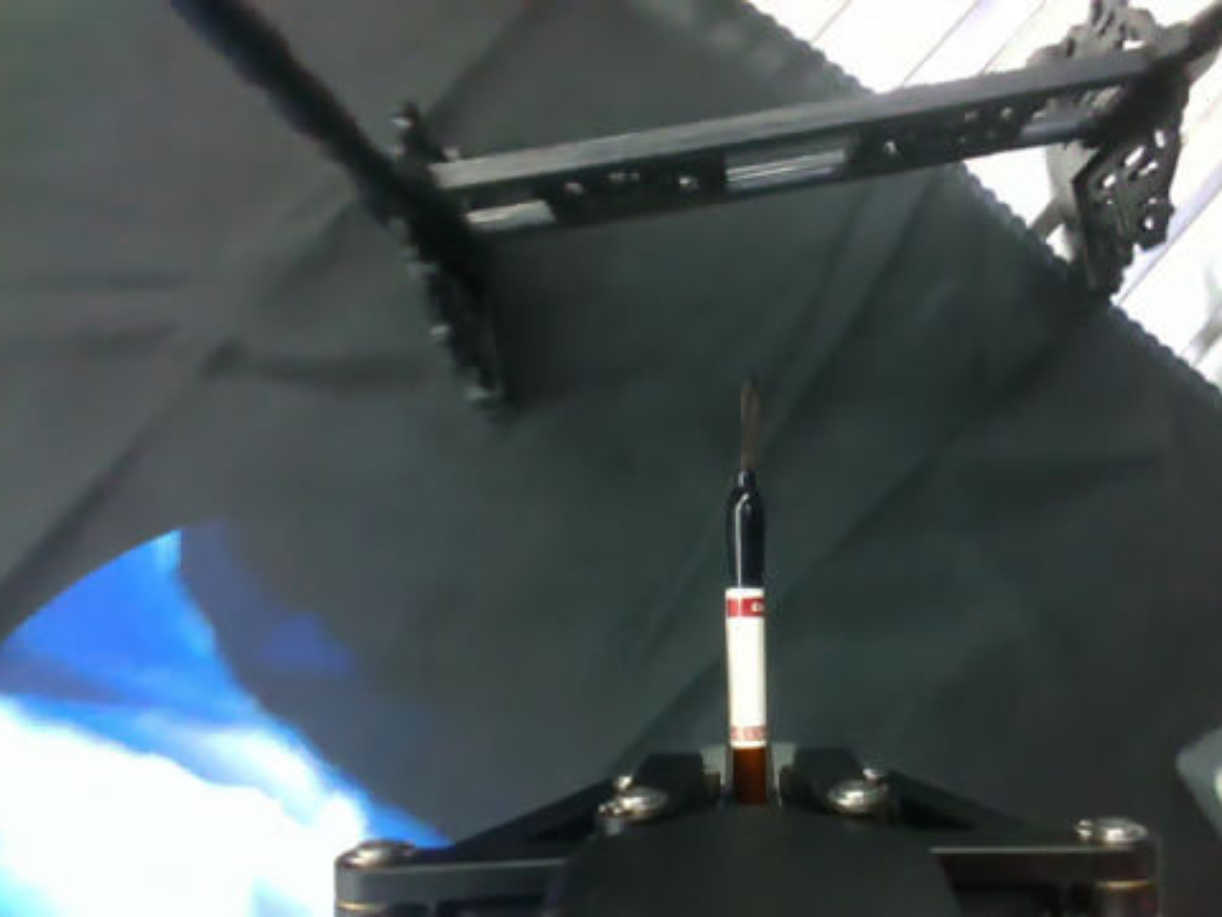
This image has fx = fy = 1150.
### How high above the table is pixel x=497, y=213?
It's 86 millimetres up.

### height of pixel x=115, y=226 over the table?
It's 0 millimetres up.

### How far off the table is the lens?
It's 464 millimetres up.

